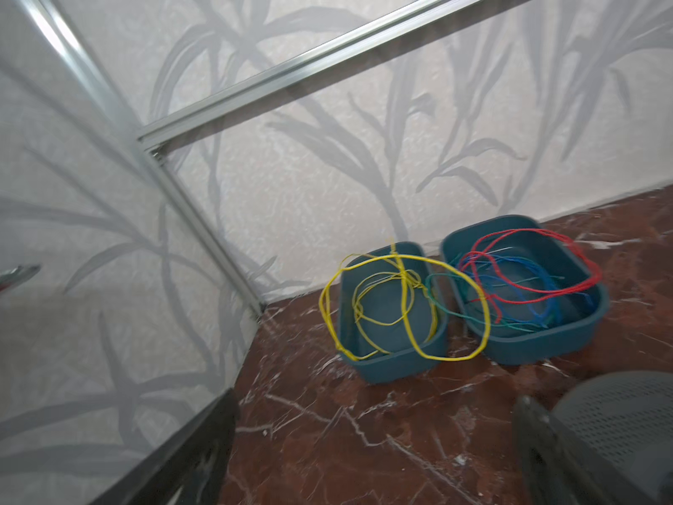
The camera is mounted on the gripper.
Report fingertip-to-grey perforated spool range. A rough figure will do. Around 281 mm.
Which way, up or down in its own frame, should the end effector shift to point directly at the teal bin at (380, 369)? Down.
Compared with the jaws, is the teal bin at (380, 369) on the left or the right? Right.
